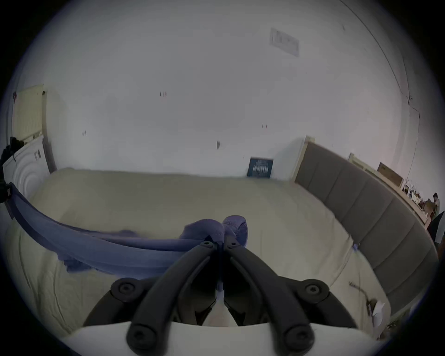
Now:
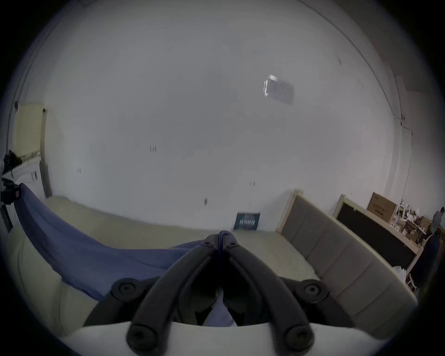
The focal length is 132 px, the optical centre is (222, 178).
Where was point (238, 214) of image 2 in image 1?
[251, 159]
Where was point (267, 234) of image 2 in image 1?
[280, 182]
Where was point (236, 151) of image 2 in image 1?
[247, 93]
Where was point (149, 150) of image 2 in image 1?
[158, 96]
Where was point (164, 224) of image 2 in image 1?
[175, 173]
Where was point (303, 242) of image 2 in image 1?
[319, 186]
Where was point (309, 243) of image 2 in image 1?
[326, 187]
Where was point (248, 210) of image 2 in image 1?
[261, 155]
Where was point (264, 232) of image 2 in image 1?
[277, 181]
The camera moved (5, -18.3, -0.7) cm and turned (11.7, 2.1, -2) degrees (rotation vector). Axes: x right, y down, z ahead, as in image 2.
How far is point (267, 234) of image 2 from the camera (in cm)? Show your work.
In image 1: (280, 182)
Lens distortion: too large to triangulate
Estimated depth ≈ 84.6 cm
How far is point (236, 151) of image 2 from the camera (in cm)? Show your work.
In image 1: (247, 93)
Lens distortion: too large to triangulate
Estimated depth ≈ 73.4 cm
